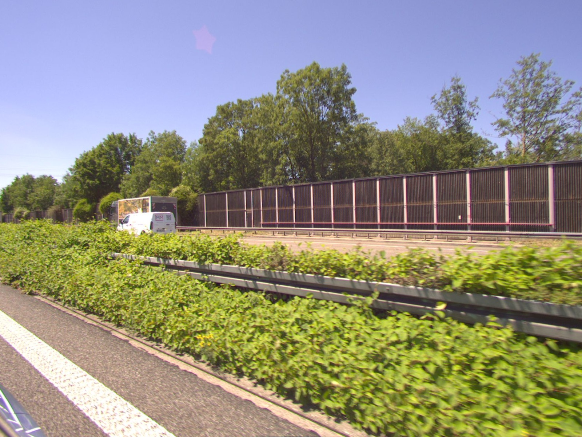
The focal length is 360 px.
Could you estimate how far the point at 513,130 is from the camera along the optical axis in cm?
2687

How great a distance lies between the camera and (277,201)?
32.1 meters

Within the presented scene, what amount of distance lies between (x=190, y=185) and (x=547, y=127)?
35889 mm

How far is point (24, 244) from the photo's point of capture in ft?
39.3

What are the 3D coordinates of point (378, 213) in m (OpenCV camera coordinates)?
(6.16, -0.35, 25.63)

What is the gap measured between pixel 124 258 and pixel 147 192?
49.1 metres

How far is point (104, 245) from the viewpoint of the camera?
8.63 meters

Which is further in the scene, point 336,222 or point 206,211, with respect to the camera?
point 206,211

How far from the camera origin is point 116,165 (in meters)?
62.5

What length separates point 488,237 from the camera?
21022 mm

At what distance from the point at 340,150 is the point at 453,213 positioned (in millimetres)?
15151

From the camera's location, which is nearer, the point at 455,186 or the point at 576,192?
the point at 576,192

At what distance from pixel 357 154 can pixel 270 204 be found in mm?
10433

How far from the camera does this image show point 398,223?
2468 centimetres

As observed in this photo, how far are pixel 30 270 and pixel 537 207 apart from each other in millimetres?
22376

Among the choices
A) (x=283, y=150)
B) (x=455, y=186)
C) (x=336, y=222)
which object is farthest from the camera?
(x=283, y=150)

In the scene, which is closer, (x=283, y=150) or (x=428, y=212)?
(x=428, y=212)

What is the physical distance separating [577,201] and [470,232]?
5.18 meters

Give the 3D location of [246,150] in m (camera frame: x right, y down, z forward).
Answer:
(-5.43, -8.04, 44.04)

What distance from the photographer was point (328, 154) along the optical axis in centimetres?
3204

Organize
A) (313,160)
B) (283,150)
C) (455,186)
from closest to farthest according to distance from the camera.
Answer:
1. (455,186)
2. (313,160)
3. (283,150)

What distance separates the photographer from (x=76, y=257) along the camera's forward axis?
28.7ft

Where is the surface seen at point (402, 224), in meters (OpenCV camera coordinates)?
(7.48, 0.39, 24.42)
